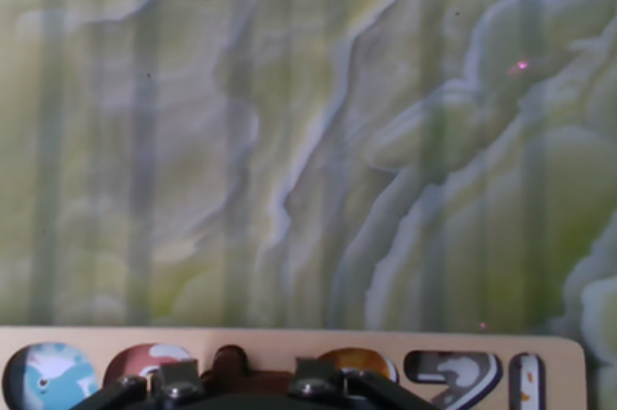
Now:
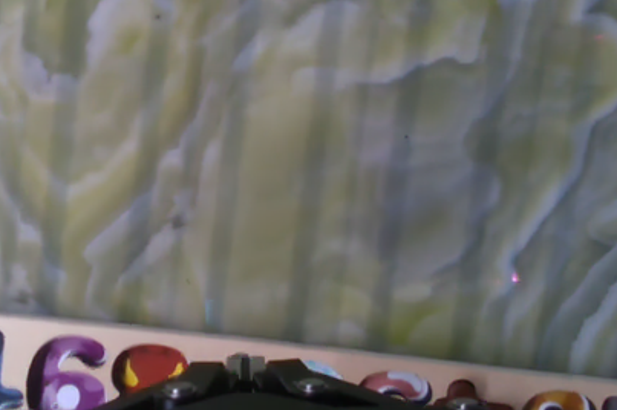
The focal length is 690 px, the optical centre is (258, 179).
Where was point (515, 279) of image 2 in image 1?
[288, 223]
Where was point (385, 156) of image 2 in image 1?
[127, 100]
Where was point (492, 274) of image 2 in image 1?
[262, 220]
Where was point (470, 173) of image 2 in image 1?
[224, 108]
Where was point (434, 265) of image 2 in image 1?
[194, 217]
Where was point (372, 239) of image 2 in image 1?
[122, 194]
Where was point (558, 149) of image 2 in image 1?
[318, 70]
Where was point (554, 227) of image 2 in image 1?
[326, 158]
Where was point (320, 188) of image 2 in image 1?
[58, 143]
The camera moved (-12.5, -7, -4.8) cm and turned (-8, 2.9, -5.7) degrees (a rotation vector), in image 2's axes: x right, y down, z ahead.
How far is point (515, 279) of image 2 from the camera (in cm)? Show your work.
Match in image 1: (288, 223)
Lens distortion: small
Corrected for the turn = (288, 223) rotated by (8, -2.9, 5.7) degrees = (253, 128)
Parallax in x = 253 - 515 = -262 px
Pixels from centre = 253 - 258 = -5 px
Depth = (focal length · move right - pixels from centre · move ahead) / parallax = (690 · (-12.5) - (-5) · (-4.8)) / (-262) = (-8625 - 24) / (-262) = -8649 / (-262) = 33.0 cm
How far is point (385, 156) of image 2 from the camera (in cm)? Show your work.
Match in image 1: (127, 100)
Lens distortion: small
Corrected for the turn = (127, 100) rotated by (8, -2.9, 5.7) degrees = (100, -16)
Parallax in x = 100 - 385 = -285 px
Pixels from centre = 100 - 258 = -158 px
Depth = (focal length · move right - pixels from centre · move ahead) / parallax = (690 · (-12.5) - (-158) · (-4.8)) / (-285) = (-8625 - 758.4) / (-285) = -9383.4 / (-285) = 32.9 cm
